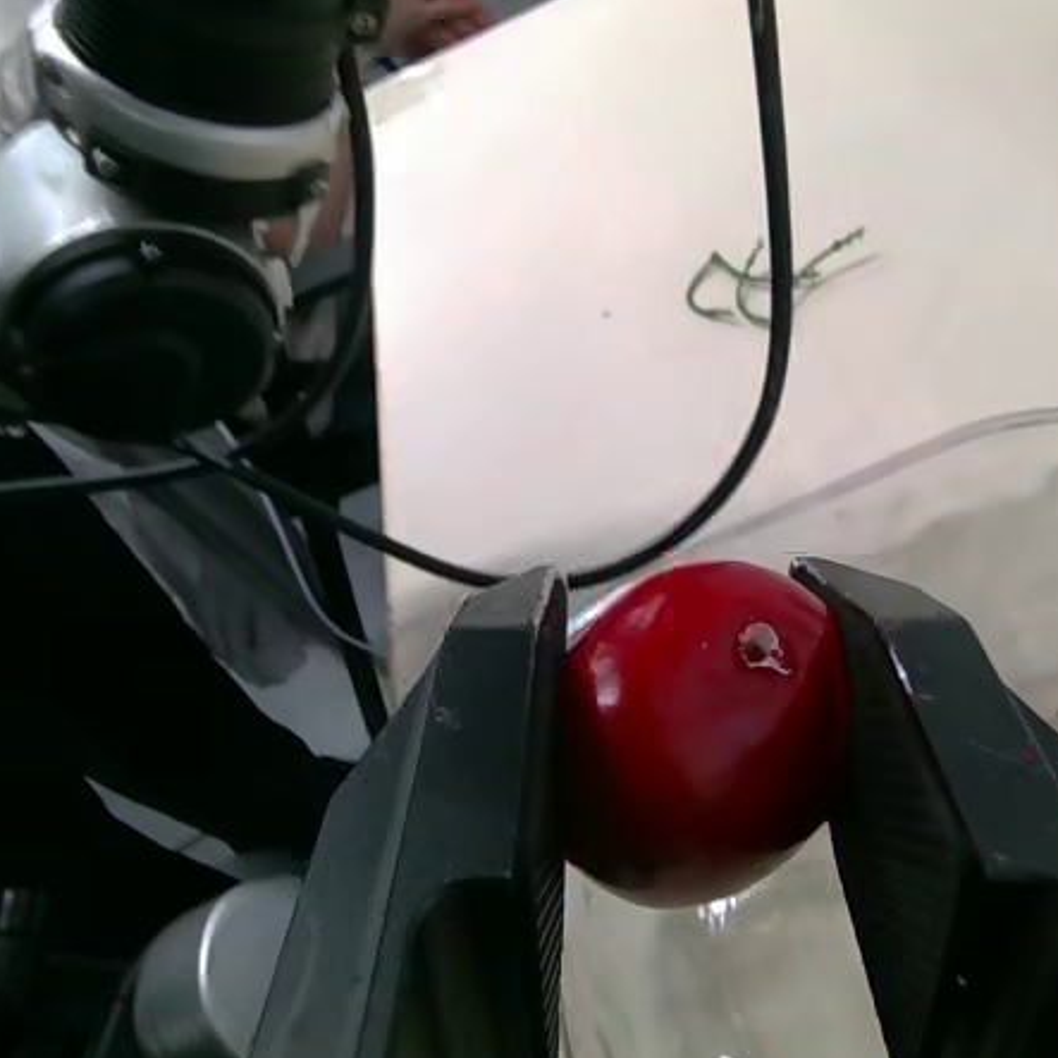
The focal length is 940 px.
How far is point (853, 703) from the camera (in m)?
0.081
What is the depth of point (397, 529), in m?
0.348
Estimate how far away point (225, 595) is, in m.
1.041
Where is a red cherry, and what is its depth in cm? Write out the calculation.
Pixel: (705, 720)
Edges: (705, 564), (705, 901)
Span in pixels = 901 - 564 = 337 px
Real span ~ 2.9 cm
Distance from the camera = focal length * real span / span in pixels = 940 * 2.9 / 337 = 8.1 cm
